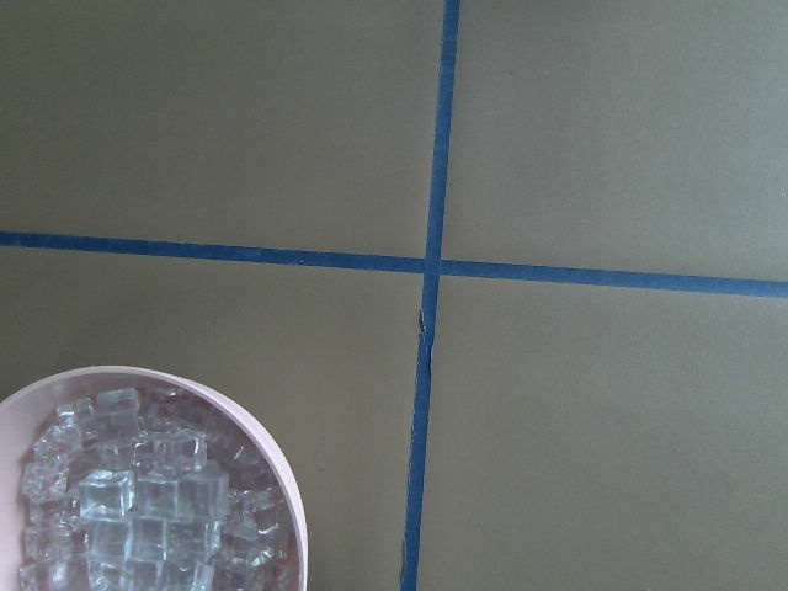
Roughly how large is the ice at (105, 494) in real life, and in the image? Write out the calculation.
Real span ≈ 3.2 cm
Edge pixels: (79, 494), (133, 494)
Span in pixels = 133 − 79 = 54 px
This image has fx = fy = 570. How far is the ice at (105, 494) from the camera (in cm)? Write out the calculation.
Distance from the camera = focal length × real span / span in pixels = 570 × 3.2 / 54 = 33.8 cm
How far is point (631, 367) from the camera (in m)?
0.370
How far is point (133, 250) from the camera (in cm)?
39.4
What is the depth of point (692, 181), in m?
0.371
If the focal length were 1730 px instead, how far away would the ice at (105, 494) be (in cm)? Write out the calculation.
Distance from the camera = focal length × real span / span in pixels = 1730 × 3.2 / 54 = 102.5 cm
